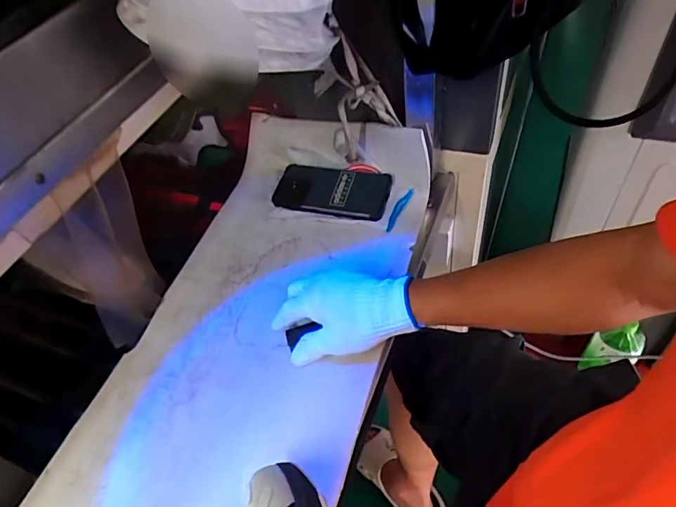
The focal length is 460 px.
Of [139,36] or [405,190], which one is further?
[405,190]

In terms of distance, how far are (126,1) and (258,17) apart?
0.12 meters

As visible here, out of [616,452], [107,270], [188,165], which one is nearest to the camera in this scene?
[616,452]

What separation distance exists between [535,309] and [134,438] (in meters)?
0.44

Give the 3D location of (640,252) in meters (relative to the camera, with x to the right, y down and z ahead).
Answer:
(0.262, -0.001, 0.400)

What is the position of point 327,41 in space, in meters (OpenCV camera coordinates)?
(-0.011, -0.216, 0.473)

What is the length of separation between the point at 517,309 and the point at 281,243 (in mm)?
323

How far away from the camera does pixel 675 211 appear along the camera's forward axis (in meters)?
0.35

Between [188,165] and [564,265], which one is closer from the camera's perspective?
[564,265]

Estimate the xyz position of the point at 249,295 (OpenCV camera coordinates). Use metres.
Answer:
(-0.113, 0.053, 0.592)

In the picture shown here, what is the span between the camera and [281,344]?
21.07 inches

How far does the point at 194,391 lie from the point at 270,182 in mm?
327

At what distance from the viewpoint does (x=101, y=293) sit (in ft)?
1.78

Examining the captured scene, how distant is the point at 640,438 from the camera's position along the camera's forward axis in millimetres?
287

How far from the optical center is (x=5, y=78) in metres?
0.58

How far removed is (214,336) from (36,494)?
22.9 cm

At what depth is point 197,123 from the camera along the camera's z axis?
762 mm

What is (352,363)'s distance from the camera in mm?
516

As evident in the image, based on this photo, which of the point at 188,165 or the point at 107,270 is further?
the point at 188,165

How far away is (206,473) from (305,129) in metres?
0.51

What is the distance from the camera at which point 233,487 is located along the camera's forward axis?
458 mm

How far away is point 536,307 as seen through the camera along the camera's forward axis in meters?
0.45

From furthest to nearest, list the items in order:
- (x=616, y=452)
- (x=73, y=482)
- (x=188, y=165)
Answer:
(x=188, y=165) > (x=73, y=482) > (x=616, y=452)
